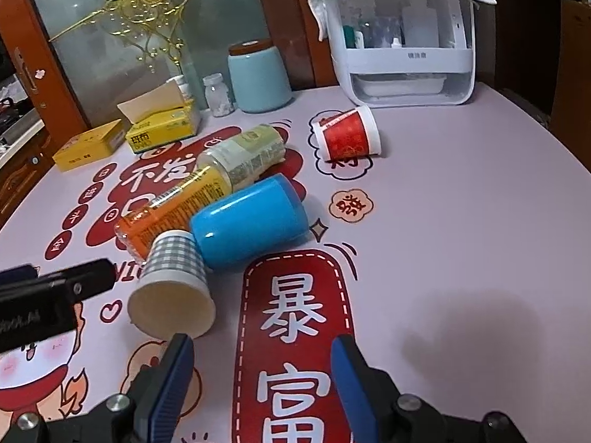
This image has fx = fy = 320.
Q1. Suppose a depth-based mist overlay is applied to the picture. Which of the teal canister or the blue cup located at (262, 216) would be hidden less by the mist?
A1. The blue cup.

Q2. When rendering a z-buffer whose values increase with distance from the camera, which has the smaller value, the blue cup or the teal canister?
A2. The blue cup.

